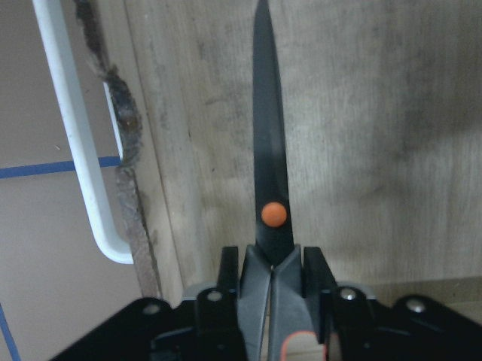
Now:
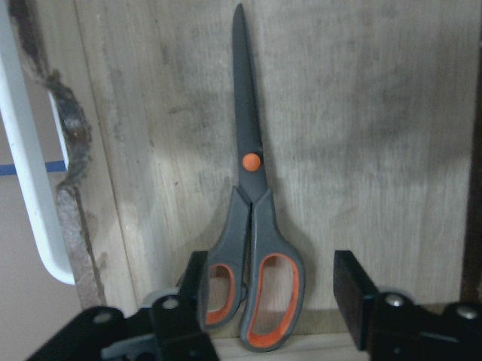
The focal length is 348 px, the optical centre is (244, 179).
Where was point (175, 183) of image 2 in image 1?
[212, 170]
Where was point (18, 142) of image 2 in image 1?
[75, 134]
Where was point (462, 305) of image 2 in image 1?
on the gripper
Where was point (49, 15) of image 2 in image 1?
[108, 16]
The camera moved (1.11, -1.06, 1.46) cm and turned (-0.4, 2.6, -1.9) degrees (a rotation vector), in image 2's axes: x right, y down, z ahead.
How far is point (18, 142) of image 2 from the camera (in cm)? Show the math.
Match in image 1: (75, 134)
Lens distortion: small
Corrected for the turn = (75, 134) rotated by (0.4, -2.6, 1.9) degrees = (57, 124)
Shift in x = 57 - 18 = 39 px
Pixels from centre = 57 - 244 = -187 px
Depth = (focal length × move right - pixels from centre × move ahead) / shift = (348 × 1.11 - (-187) × 1.46) / 39 = (386.28 - (-273.02)) / 39 = 659.3 / 39 = 16.9 cm
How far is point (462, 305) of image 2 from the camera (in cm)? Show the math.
Match in image 1: it moves with the camera, so can't triangulate
Depth ≈ 10.3 cm
